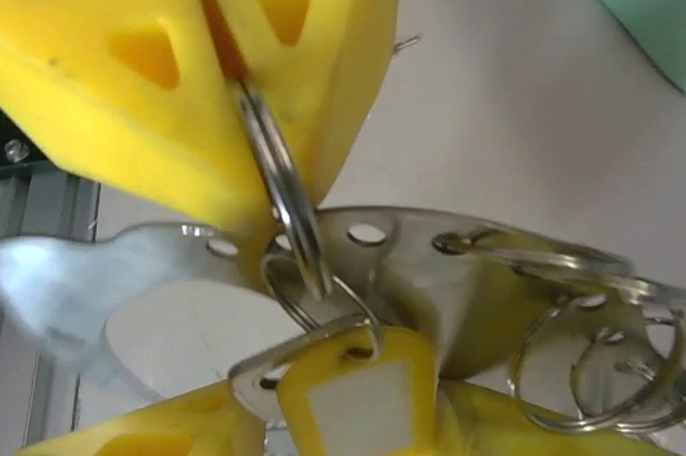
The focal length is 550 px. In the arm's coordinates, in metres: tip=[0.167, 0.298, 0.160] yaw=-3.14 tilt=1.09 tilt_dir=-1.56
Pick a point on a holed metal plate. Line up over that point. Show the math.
Holed metal plate: pixel (389, 249)
Spot straight below the gripper: (352, 404)
Offset right in the picture ≈ 0.005 m
Offset up in the picture ≈ 0.011 m
Picture right, in the arm's axes = (cos(yaw), sin(yaw)) = (cos(-3.14), sin(-3.14)) = (-1.000, -0.002)
Picture up, in the arm's axes = (-sin(yaw), cos(yaw)) = (0.002, -1.000)
Move = offset right × picture right + offset up × picture up = 0.005 × (-1.000, -0.002) + 0.011 × (0.002, -1.000) = (-0.005, -0.011) m
New position = tip + move = (0.167, 0.298) + (-0.005, -0.011) = (0.162, 0.287) m
Distance to move = √((-0.005)² + (-0.011)²) = 0.012 m
Lined up before the move (within 0.02 m)? 0.012 < 0.02, so yes
